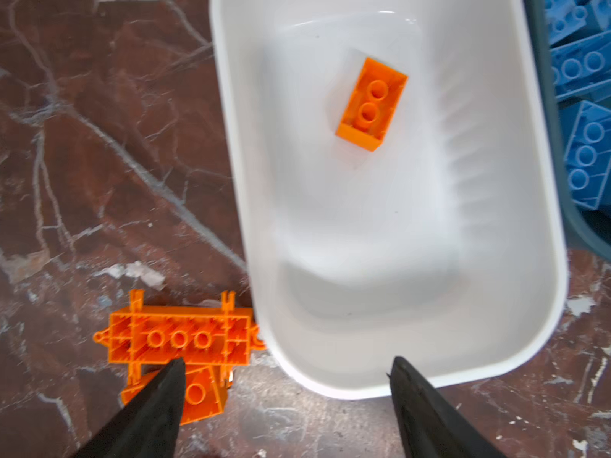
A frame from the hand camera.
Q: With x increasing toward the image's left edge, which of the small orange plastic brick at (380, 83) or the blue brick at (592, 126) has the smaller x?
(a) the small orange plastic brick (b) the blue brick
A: (b) the blue brick
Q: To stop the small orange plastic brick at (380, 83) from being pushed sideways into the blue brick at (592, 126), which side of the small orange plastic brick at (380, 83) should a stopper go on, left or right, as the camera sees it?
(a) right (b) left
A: (a) right
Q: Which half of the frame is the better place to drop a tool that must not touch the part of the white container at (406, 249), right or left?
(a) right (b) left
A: (b) left
